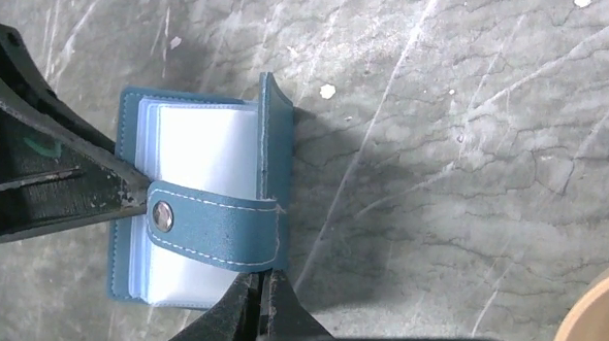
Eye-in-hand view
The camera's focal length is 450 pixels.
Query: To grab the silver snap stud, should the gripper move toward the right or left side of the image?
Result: left
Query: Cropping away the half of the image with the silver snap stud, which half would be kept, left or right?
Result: right
